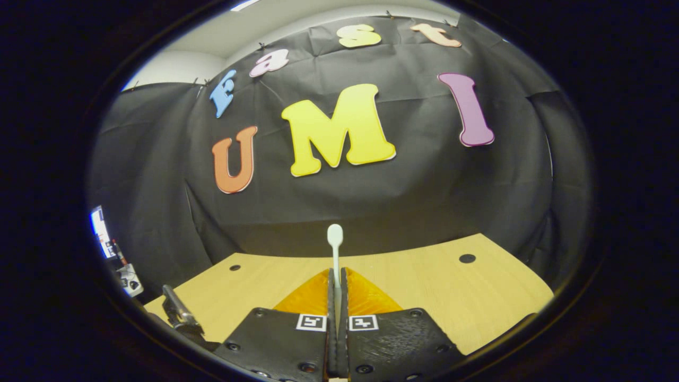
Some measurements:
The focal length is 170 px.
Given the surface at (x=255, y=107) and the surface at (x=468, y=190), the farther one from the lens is the surface at (x=255, y=107).
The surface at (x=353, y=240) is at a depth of 54.7 cm.
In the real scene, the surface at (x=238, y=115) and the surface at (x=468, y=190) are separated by 94.1 cm, point to point.
